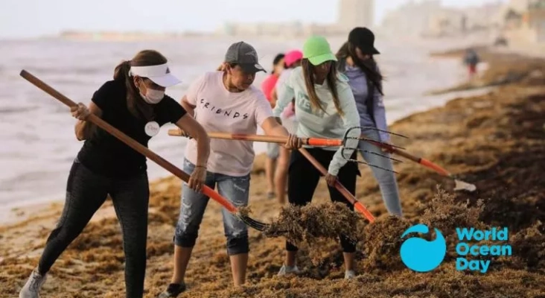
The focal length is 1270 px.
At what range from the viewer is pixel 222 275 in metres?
10.4

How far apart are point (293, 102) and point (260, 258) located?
4.77 feet

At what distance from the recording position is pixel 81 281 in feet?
33.6

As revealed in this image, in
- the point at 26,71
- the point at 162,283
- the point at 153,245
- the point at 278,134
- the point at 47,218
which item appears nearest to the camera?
the point at 26,71

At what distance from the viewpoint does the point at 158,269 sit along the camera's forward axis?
1095 centimetres

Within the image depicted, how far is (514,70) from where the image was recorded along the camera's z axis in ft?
213

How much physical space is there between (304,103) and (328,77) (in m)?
0.40

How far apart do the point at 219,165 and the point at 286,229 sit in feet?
2.33

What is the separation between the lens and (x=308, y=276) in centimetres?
981

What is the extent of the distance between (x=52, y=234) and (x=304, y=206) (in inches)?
64.3

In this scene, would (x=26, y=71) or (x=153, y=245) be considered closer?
(x=26, y=71)

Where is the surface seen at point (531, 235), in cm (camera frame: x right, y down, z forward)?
(209, 70, 1028)

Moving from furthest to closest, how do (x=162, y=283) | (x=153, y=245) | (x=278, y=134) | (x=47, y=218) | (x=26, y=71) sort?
(x=47, y=218) → (x=153, y=245) → (x=162, y=283) → (x=278, y=134) → (x=26, y=71)

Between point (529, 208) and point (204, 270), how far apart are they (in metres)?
3.51

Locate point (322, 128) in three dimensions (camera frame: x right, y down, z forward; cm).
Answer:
(35, -14, 902)

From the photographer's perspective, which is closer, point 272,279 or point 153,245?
point 272,279

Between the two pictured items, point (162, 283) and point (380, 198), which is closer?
point (162, 283)

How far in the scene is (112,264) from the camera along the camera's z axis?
11039 millimetres

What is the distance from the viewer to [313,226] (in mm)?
8070

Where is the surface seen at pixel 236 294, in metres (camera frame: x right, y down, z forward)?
(-0.23, 0.92, 8.09)

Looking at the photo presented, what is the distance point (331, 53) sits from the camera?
857cm

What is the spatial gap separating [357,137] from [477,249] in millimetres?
1616

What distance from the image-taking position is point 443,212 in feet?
27.1
